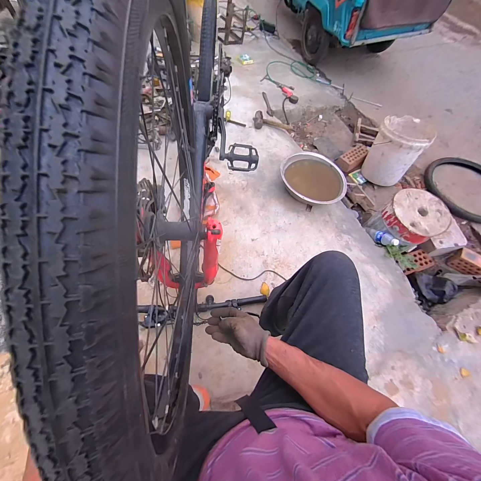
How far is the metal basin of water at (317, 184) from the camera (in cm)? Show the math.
Opposite edges: (281, 179), (346, 180)
Physical size across the line of sight ~ 36.3 cm
Apparent size = sqrt((346 - 281)**2 + (180 - 179)**2) = 65 px
Focal length ~ 230 px
Distance from the camera = focal length * physical size / apparent size = 230 * 36.3 / 65 = 128.4 cm
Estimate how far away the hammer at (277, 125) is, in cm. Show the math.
Opposite edges: (255, 112), (293, 131)
Physical size across the line of sight ~ 30.4 cm
Apparent size = sqrt((293 - 255)**2 + (131 - 112)**2) = 42 px
Distance from the camera = focal length * physical size / apparent size = 230 * 30.4 / 42 = 166.5 cm
